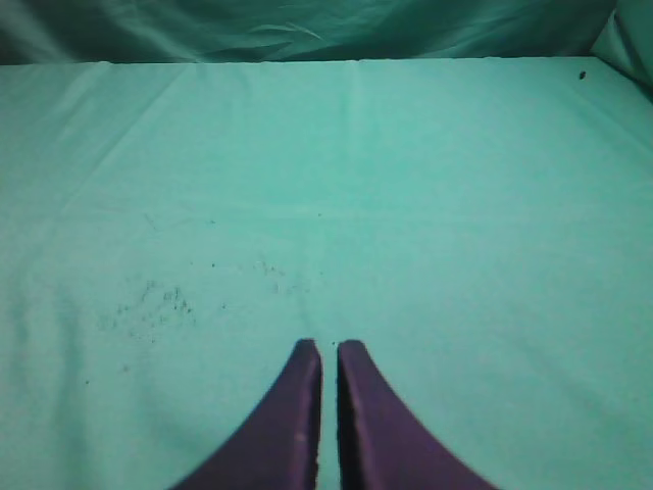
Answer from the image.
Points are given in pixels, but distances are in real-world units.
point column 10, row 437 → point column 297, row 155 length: 30.7 cm
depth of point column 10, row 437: 25.7 cm
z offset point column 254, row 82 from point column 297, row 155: 15.0 cm
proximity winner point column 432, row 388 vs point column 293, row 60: Point column 432, row 388
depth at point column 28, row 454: 25.0 cm
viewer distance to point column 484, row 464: 23.4 cm
